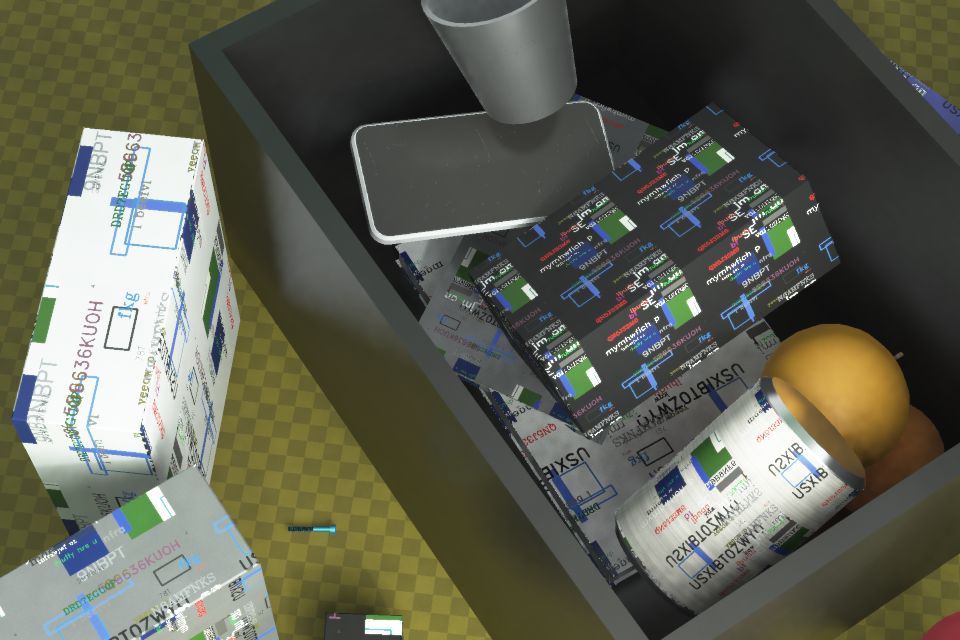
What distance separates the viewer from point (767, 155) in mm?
897

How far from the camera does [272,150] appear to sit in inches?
33.99

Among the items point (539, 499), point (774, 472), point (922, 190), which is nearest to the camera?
point (539, 499)

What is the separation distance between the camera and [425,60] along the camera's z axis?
3.329 feet

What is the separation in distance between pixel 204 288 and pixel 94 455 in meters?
0.13

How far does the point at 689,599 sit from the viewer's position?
854mm

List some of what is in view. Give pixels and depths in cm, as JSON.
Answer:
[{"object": "can", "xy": [738, 497], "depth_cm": 83.7}, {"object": "box", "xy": [129, 327], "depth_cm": 83.8}]

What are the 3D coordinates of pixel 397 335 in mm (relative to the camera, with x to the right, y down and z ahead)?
(-39, 7, 817)

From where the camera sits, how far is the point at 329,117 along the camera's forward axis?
1.00 meters

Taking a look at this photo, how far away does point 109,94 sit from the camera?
3.746ft

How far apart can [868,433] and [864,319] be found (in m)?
0.15

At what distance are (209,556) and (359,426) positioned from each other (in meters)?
0.21

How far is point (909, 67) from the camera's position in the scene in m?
1.17

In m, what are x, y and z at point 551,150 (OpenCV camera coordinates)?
(0.040, -0.094, 0.962)

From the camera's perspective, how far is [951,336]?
95.8 centimetres

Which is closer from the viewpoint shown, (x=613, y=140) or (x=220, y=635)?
(x=220, y=635)

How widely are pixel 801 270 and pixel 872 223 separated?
0.293 ft

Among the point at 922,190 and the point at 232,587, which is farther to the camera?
the point at 922,190
